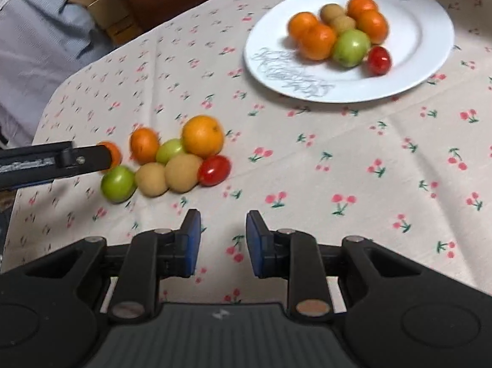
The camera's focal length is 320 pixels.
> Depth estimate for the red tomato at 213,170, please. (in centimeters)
22.0
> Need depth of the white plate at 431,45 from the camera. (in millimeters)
210
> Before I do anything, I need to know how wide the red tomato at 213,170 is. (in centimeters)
2.2
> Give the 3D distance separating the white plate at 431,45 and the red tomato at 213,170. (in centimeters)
20.6
